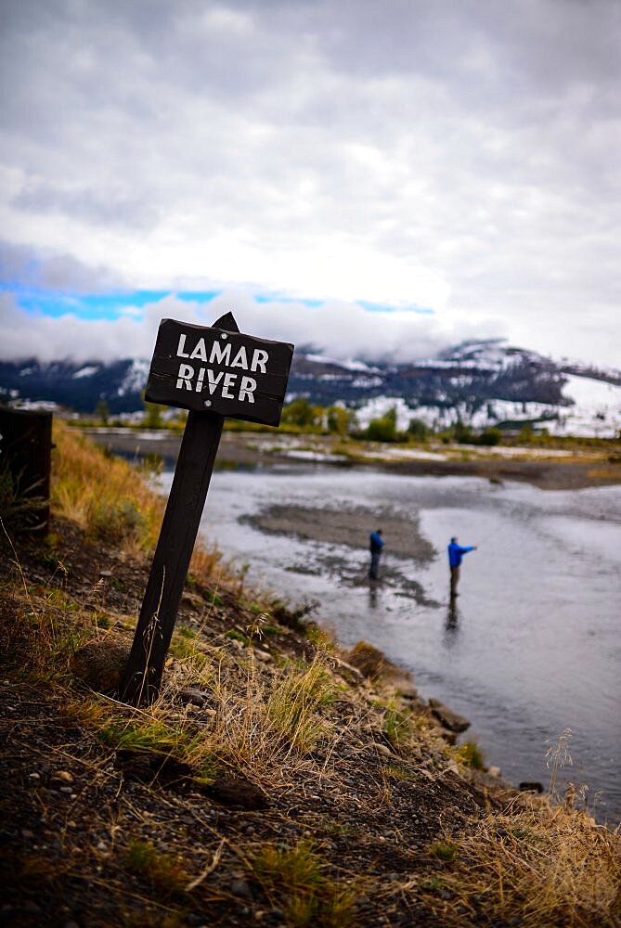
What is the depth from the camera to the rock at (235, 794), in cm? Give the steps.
Edge pixels: (203, 788), (268, 800)
Physical size across the line of sight: about 37.4 cm
Size in the image = sqrt((268 - 203)^2 + (800 - 788)^2) = 66 px
Focal length: about 680 px
Distance = focal length * physical size / size in the image = 680 * 37.4 / 66 = 385.3 cm
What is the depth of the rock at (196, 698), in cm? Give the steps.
Edge pixels: (179, 692), (209, 701)
Physical size across the line of sight: about 22.3 cm
Size in the image = sqrt((209 - 179)^2 + (701 - 692)^2) = 31 px
Distance = focal length * physical size / size in the image = 680 * 22.3 / 31 = 489.2 cm
